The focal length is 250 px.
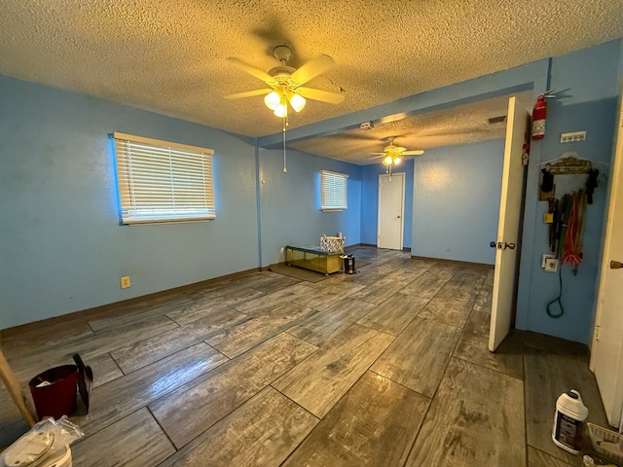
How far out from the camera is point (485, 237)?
4.53 m

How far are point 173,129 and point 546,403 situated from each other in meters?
4.38

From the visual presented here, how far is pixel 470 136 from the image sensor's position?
4.15m

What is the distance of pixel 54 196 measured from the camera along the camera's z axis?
244cm

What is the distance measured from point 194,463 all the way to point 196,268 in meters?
2.75

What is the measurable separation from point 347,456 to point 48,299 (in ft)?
10.2

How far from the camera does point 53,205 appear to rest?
95.6 inches

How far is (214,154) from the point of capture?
3.69 metres

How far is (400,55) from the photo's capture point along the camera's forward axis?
1.95 meters

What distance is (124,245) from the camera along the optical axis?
9.50 ft

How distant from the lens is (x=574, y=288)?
201 centimetres

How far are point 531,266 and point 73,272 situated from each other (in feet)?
14.7

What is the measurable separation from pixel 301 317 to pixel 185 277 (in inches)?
74.5

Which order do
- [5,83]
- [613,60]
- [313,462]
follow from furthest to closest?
1. [5,83]
2. [613,60]
3. [313,462]

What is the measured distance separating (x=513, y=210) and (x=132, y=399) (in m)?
3.07

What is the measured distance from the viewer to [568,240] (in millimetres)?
1956

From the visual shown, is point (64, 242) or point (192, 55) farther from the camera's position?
point (64, 242)

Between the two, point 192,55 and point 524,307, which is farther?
point 524,307

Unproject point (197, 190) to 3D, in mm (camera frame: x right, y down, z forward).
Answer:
(-1638, -620, 3514)

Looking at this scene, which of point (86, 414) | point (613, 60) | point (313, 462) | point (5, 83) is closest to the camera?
point (313, 462)

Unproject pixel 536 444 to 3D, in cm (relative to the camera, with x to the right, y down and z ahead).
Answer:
(112, 105, 122)

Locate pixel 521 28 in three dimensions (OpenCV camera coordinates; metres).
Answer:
(1.40, -1.36, 1.63)

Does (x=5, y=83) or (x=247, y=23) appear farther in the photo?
(x=5, y=83)
